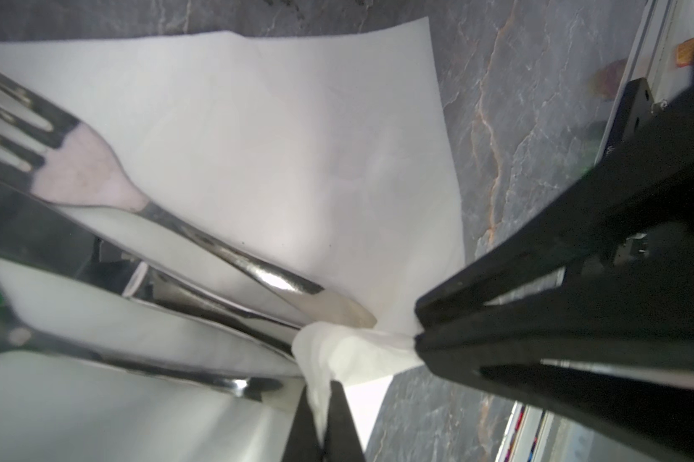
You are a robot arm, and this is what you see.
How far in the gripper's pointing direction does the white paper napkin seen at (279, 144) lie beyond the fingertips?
Around 4.7 centimetres forward.
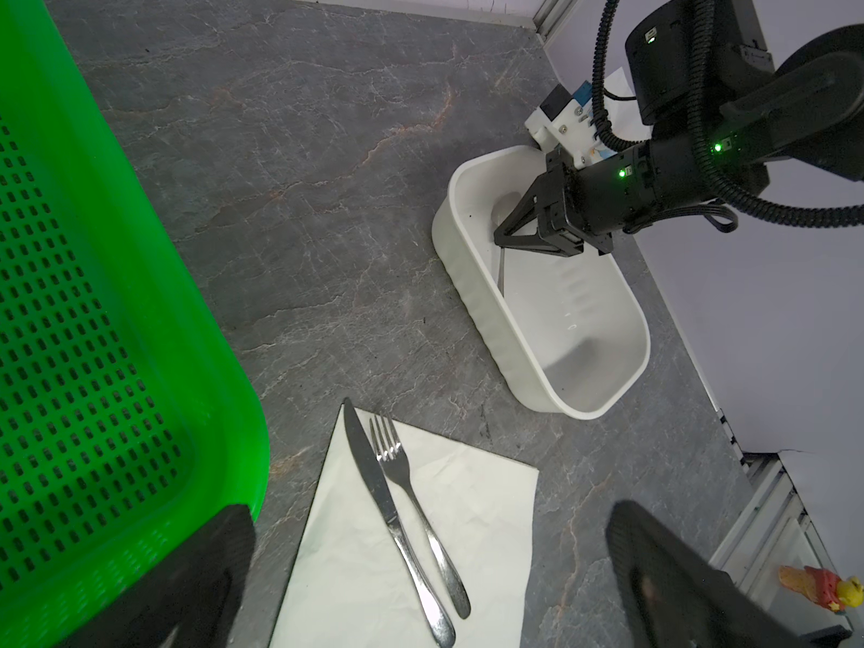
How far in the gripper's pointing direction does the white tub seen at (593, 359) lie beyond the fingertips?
Around 28.3 centimetres forward.
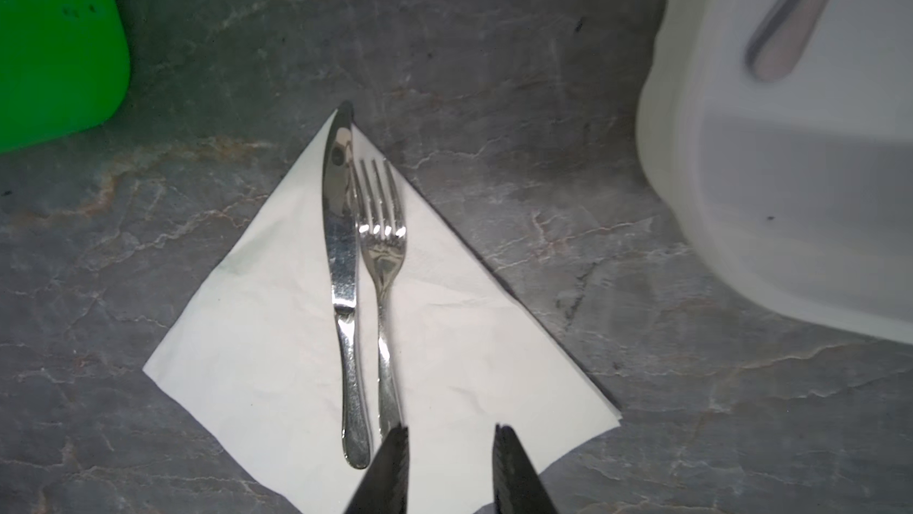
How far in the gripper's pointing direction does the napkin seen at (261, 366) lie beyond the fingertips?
Around 9.7 centimetres forward.
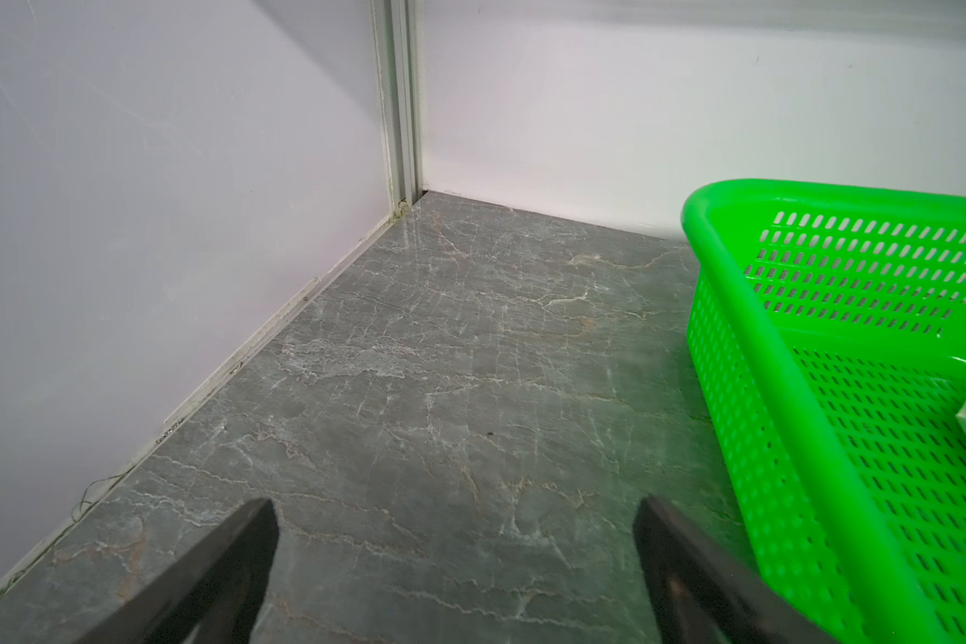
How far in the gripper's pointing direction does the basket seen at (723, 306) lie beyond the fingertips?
Around 8.6 centimetres forward.
